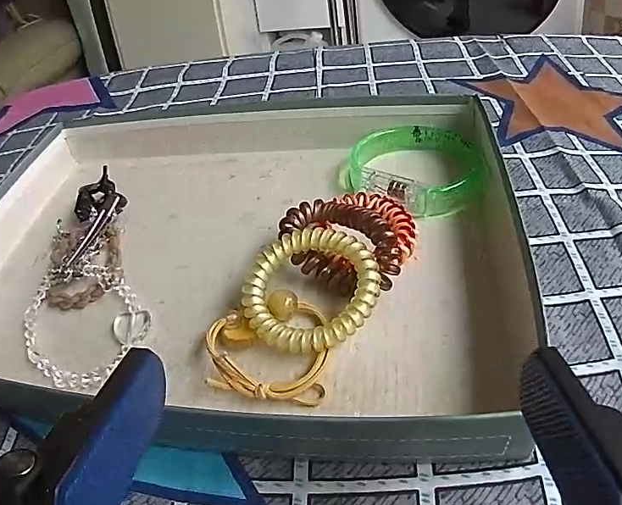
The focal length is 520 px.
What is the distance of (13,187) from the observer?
29.6 cm

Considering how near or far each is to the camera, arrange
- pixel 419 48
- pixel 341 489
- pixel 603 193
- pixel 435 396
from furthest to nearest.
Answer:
pixel 419 48
pixel 603 193
pixel 435 396
pixel 341 489

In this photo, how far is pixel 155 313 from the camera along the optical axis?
0.774ft

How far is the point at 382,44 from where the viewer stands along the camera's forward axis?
45.3 cm

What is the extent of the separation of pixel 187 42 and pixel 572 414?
1120mm

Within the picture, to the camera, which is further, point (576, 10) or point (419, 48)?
point (576, 10)

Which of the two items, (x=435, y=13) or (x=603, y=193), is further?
(x=435, y=13)

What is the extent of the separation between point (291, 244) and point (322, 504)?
0.349 feet

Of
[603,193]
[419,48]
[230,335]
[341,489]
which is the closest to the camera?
[341,489]

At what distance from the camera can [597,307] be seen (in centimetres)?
20.6

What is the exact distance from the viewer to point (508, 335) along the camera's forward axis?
19.6cm

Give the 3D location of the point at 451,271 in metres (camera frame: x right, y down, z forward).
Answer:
(0.064, 0.009, 0.234)

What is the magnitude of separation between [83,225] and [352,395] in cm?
18.5

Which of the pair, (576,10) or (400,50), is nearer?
(400,50)

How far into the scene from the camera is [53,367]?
0.22m

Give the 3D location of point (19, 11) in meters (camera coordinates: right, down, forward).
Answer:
(-0.717, -0.566, 1.023)

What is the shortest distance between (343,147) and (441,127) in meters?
0.06

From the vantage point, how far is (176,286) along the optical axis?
0.25 meters

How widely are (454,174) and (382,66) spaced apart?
0.18 meters

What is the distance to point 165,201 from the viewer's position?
0.994ft

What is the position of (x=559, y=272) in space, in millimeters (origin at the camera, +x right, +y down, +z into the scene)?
(116, 11, 226)

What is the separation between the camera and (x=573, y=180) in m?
0.27

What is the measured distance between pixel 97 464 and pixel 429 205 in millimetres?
213
